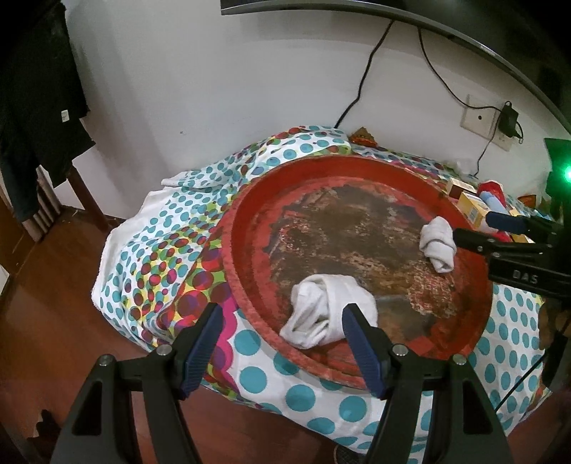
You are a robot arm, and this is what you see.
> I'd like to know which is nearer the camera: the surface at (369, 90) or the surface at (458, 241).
the surface at (458, 241)
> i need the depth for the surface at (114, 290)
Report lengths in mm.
about 337 millimeters
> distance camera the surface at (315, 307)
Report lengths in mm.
about 149 millimeters
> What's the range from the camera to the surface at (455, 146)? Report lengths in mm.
about 348 millimeters
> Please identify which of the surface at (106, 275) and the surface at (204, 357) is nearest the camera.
the surface at (204, 357)
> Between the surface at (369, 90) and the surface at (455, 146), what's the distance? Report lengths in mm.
about 240 millimeters
